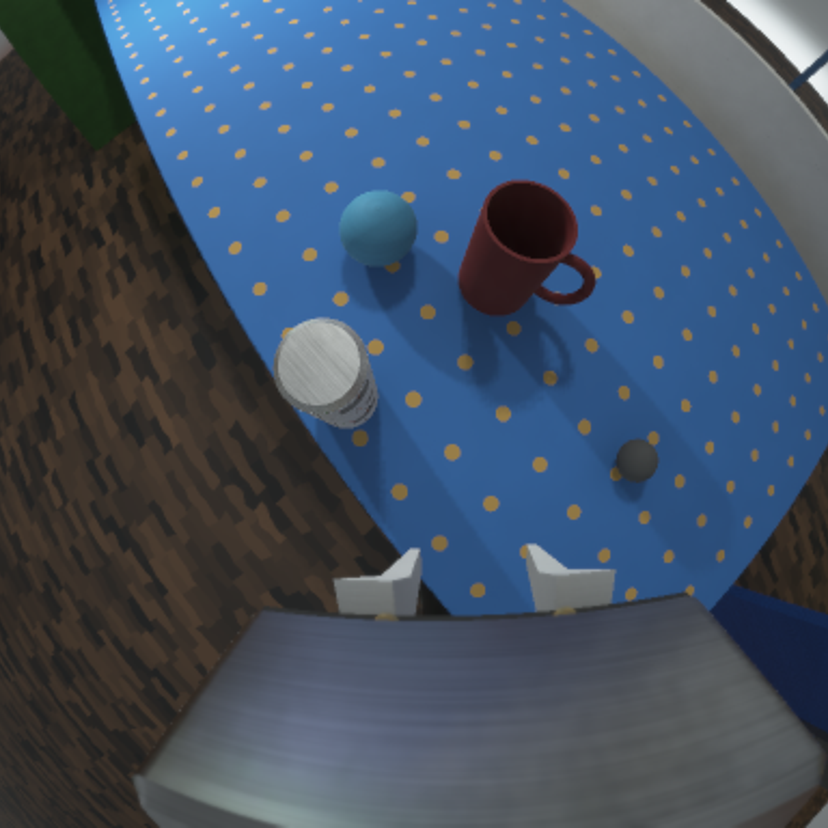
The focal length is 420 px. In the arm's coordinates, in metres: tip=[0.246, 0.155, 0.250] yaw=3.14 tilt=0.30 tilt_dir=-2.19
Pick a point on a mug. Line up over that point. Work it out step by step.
Mug: pixel (531, 233)
Spot straight below the gripper: (424, 491)
Error right in the image ≈ 0.091 m
Error up in the image ≈ 0.211 m
Image right, in the arm's axes = (cos(yaw), sin(yaw)) = (cos(3.14), sin(3.14)) = (-1.000, 0.002)
Image up, in the arm's axes = (-sin(yaw), cos(yaw)) = (-0.002, -1.000)
Move = error right · image right + error up · image up = 0.091 · (-1.000, 0.002) + 0.211 · (-0.002, -1.000) = (-0.091, -0.211) m
Goal = tip + move = (0.246, 0.155) + (-0.091, -0.211) = (0.155, -0.056) m
Distance to move = √((-0.091)² + (-0.211)²) = 0.230 m
Already lined up (within 0.02 m)? 0.230 ≥ 0.02, so no
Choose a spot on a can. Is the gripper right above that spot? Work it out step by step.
Can: pixel (326, 374)
Spot straight below the gripper: (424, 491)
Error right in the image ≈ -0.058 m
Error up in the image ≈ 0.075 m
Image right, in the arm's axes = (cos(yaw), sin(yaw)) = (cos(3.14), sin(3.14)) = (-1.000, 0.002)
Image up, in the arm's axes = (-sin(yaw), cos(yaw)) = (-0.002, -1.000)
Move = error right · image right + error up · image up = -0.058 · (-1.000, 0.002) + 0.075 · (-0.002, -1.000) = (0.058, -0.075) m
Goal = tip + move = (0.246, 0.155) + (0.058, -0.075) = (0.304, 0.080) m
Distance to move = √(0.058² + (-0.075)²) = 0.095 m
Lined up (within 0.02 m)? 0.095 ≥ 0.02, so no
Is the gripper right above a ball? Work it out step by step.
Ball: pixel (637, 460)
Spot straight below the gripper: (424, 491)
Error right in the image ≈ 0.181 m
Error up in the image ≈ 0.018 m
Image right, in the arm's axes = (cos(yaw), sin(yaw)) = (cos(3.14), sin(3.14)) = (-1.000, 0.002)
Image up, in the arm's axes = (-sin(yaw), cos(yaw)) = (-0.002, -1.000)
Move = error right · image right + error up · image up = 0.181 · (-1.000, 0.002) + 0.018 · (-0.002, -1.000) = (-0.181, -0.018) m
Goal = tip + move = (0.246, 0.155) + (-0.181, -0.018) = (0.065, 0.137) m
Distance to move = √((-0.181)² + (-0.018)²) = 0.182 m
Lined up (within 0.02 m)? 0.182 ≥ 0.02, so no
